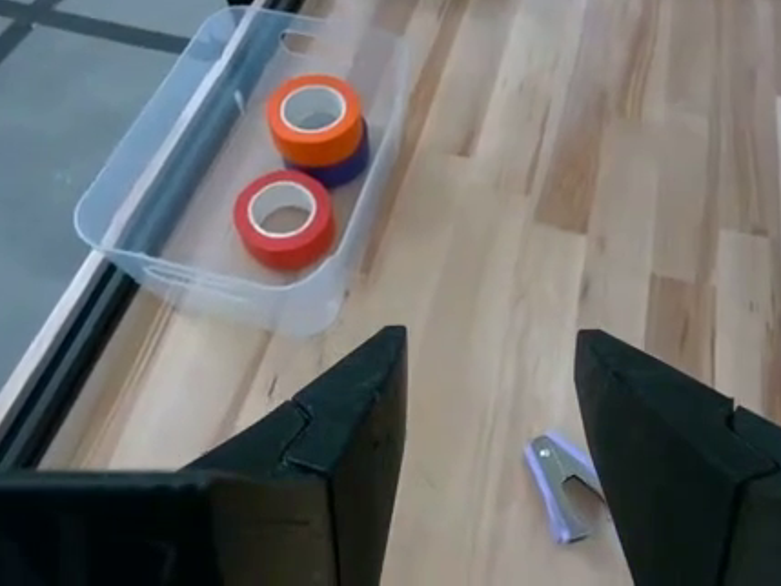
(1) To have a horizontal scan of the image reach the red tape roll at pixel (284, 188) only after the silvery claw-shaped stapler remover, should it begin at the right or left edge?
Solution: right
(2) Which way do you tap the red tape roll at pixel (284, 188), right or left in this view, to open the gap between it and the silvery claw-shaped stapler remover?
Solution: left
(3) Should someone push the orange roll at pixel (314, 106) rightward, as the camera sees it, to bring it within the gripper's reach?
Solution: yes
